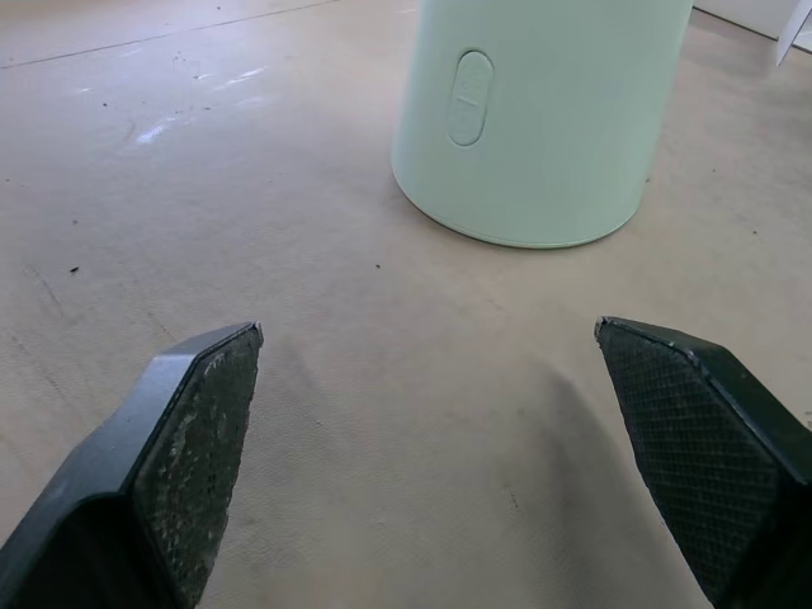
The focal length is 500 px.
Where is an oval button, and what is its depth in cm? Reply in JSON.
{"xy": [470, 97], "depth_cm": 12.4}
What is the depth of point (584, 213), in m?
0.139
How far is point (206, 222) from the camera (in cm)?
14.3
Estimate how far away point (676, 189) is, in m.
0.170
